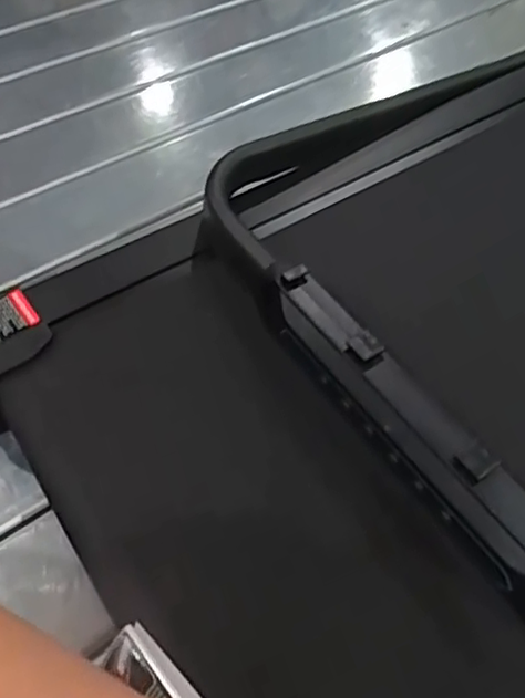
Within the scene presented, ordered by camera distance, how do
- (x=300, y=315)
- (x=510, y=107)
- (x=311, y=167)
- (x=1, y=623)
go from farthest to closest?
1. (x=510, y=107)
2. (x=311, y=167)
3. (x=300, y=315)
4. (x=1, y=623)

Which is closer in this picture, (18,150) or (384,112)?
(384,112)

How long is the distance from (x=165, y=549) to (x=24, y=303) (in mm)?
212

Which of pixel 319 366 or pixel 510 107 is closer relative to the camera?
pixel 319 366

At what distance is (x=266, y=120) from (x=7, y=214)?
31.6 centimetres

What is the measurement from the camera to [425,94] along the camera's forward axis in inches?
26.98

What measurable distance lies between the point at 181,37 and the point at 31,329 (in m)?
0.602

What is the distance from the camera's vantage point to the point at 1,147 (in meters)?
0.741

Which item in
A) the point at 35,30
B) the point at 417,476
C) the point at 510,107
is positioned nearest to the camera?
the point at 417,476

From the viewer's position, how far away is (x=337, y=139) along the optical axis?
0.625 metres

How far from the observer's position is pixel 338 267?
62.5 centimetres

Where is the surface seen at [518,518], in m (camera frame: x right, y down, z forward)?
(0.134, 0.088, 0.377)

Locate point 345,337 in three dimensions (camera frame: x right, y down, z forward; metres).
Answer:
(0.052, -0.007, 0.439)

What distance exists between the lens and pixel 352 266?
63.1cm

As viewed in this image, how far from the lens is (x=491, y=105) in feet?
2.293

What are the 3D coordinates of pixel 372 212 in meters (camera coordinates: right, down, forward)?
(0.100, -0.124, 0.622)

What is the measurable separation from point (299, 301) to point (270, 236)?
125mm

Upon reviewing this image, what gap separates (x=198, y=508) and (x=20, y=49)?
713 mm

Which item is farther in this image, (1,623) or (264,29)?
(264,29)

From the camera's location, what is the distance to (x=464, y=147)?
0.664 m

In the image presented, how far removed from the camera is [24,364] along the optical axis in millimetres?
474

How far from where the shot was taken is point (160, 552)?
1.360ft

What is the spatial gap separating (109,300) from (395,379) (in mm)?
223
